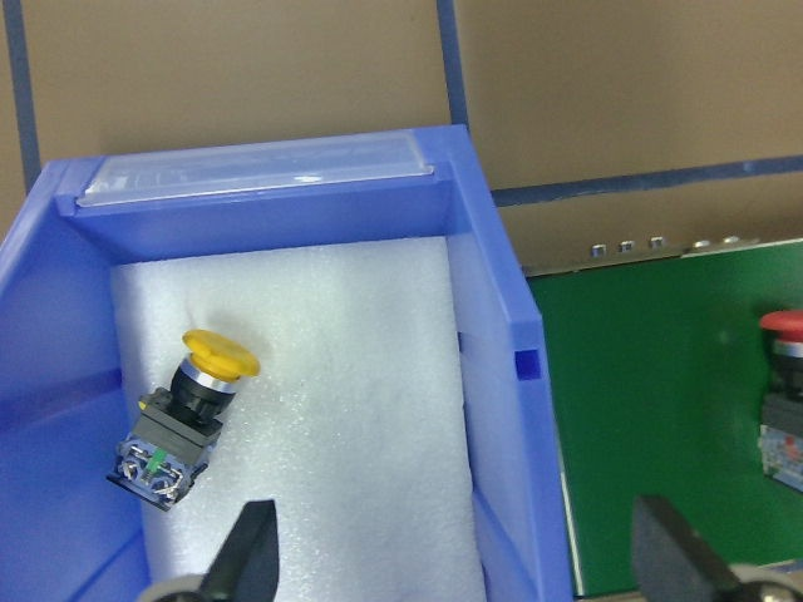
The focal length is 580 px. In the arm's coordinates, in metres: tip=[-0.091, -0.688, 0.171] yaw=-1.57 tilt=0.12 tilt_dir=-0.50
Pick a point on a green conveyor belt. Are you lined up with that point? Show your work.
Green conveyor belt: at (656, 344)
Spot straight below the gripper: (415, 416)
Error right in the image ~ 0.107 m
Error up in the image ~ 0.037 m
Image right, in the arm's axes = (cos(yaw), sin(yaw)) = (cos(-1.57), sin(-1.57)) = (0.001, -1.000)
Image up, in the arm's axes = (-sin(yaw), cos(yaw)) = (1.000, 0.001)
Move = error right * image right + error up * image up = 0.107 * (0.001, -1.000) + 0.037 * (1.000, 0.001) = (0.037, -0.107) m
New position = tip + move = (-0.091, -0.688) + (0.037, -0.107) = (-0.054, -0.795) m
Length of the move = sqrt(0.037**2 + (-0.107)**2) = 0.113 m
Lined up (within 0.02 m)? 0.113 >= 0.02, so no
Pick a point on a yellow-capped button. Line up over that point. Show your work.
Yellow-capped button: at (216, 356)
Spot straight below the gripper: (415, 416)
Error right in the image ~ -0.092 m
Error up in the image ~ 0.034 m
Image right, in the arm's axes = (cos(yaw), sin(yaw)) = (cos(-1.57), sin(-1.57)) = (0.001, -1.000)
Image up, in the arm's axes = (-sin(yaw), cos(yaw)) = (1.000, 0.001)
Move = error right * image right + error up * image up = -0.092 * (0.001, -1.000) + 0.034 * (1.000, 0.001) = (0.034, 0.092) m
New position = tip + move = (-0.091, -0.688) + (0.034, 0.092) = (-0.057, -0.596) m
Length of the move = sqrt(0.034**2 + 0.092**2) = 0.098 m
Lined up to begin with (within 0.02 m)? 0.098 >= 0.02, so no
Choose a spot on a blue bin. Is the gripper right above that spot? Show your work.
Blue bin: at (95, 213)
Spot straight below the gripper: (415, 416)
Error right in the image ~ -0.140 m
Error up in the image ~ 0.098 m
Image right, in the arm's axes = (cos(yaw), sin(yaw)) = (cos(-1.57), sin(-1.57)) = (0.001, -1.000)
Image up, in the arm's axes = (-sin(yaw), cos(yaw)) = (1.000, 0.001)
Move = error right * image right + error up * image up = -0.140 * (0.001, -1.000) + 0.098 * (1.000, 0.001) = (0.098, 0.140) m
New position = tip + move = (-0.091, -0.688) + (0.098, 0.140) = (0.007, -0.548) m
Length of the move = sqrt(0.098**2 + 0.140**2) = 0.171 m
Lined up (within 0.02 m)? 0.171 >= 0.02, so no
